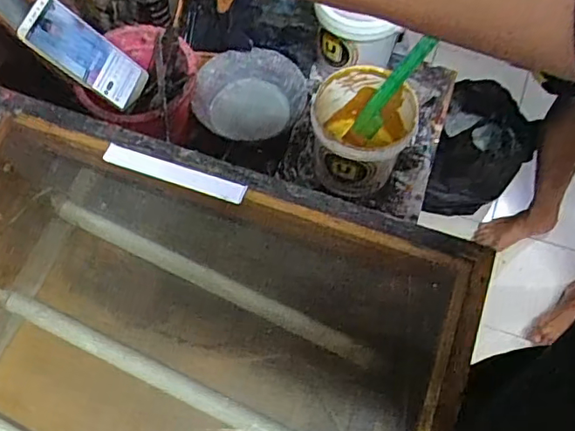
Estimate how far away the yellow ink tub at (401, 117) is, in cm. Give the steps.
Edge pixels: (363, 65), (363, 199)
Physical size ≈ 17.0 cm
Size in the image = 199 - 65 = 134 px
Focal length ≈ 560 px
Depth = focal length · physical size / size in the image = 560 · 17.0 / 134 = 71.0 cm
